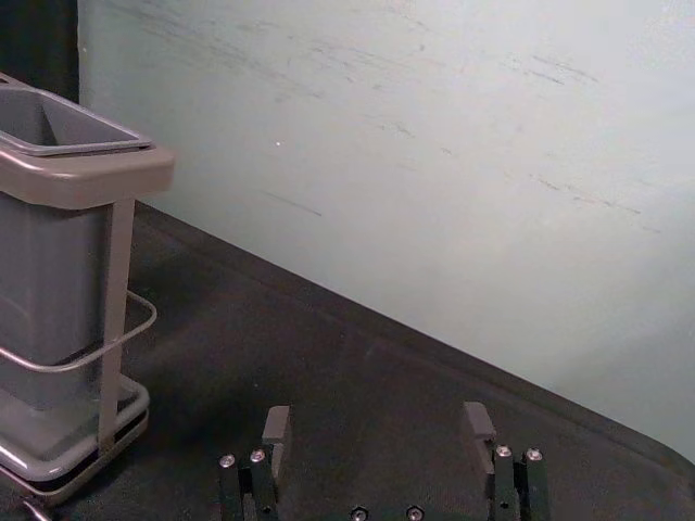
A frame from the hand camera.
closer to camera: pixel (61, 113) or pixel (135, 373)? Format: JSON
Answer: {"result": "pixel (61, 113)"}
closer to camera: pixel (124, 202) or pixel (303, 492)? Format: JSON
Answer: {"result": "pixel (124, 202)"}
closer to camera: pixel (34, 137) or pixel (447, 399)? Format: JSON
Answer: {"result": "pixel (34, 137)"}
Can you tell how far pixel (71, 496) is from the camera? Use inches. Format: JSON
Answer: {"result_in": 8.1}
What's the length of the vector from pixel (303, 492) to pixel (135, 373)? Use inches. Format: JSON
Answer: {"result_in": 5.3}
